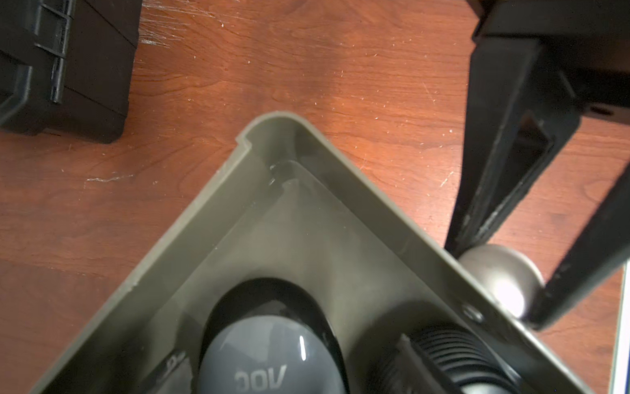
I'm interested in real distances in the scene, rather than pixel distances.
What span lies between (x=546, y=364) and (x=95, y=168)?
38.2 centimetres

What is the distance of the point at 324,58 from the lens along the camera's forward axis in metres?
0.28

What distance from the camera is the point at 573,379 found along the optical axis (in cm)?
8.7

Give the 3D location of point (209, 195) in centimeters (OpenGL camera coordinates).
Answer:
(-3.6, 0.0, -9.1)

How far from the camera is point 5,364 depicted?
28.7 centimetres

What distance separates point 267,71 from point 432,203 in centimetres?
21.1

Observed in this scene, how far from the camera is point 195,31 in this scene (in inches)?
11.27

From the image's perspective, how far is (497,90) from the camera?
0.309ft

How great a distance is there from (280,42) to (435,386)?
0.30 metres

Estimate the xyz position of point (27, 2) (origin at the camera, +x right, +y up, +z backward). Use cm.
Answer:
(-19.1, 12.2, -17.1)

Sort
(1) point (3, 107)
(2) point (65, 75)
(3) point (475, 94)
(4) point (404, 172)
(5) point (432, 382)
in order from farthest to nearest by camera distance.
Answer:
(4) point (404, 172) → (2) point (65, 75) → (1) point (3, 107) → (3) point (475, 94) → (5) point (432, 382)

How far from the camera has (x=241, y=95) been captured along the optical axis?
0.28 meters

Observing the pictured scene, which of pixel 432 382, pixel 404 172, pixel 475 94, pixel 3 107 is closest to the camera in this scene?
pixel 432 382

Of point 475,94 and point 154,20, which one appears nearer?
point 475,94

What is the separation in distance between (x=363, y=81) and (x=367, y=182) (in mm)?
218

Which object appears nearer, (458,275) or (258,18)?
(458,275)

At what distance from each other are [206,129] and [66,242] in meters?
0.20

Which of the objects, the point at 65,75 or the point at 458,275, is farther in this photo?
the point at 65,75

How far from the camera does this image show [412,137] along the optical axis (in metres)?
0.28

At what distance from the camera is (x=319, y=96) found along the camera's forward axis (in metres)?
0.28

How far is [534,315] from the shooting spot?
0.310 feet

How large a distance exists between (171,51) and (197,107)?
2.54 inches

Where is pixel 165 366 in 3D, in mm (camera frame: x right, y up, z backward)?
(-45, -48, -79)
